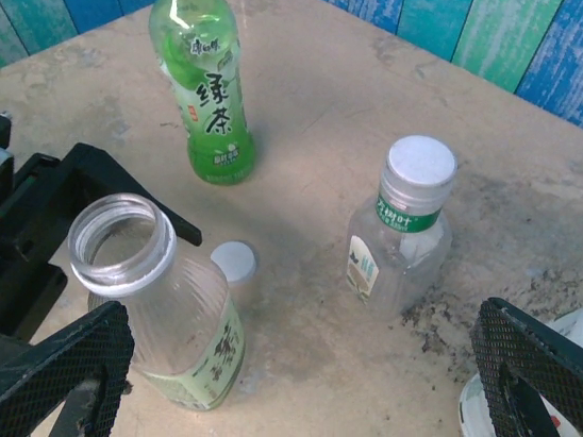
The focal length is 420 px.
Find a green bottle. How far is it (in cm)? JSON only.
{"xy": [193, 24], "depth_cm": 29.2}
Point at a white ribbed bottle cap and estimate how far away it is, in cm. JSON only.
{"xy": [417, 179], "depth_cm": 22.3}
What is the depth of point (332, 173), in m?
0.435
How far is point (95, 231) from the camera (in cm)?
16.6
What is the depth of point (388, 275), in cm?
27.8
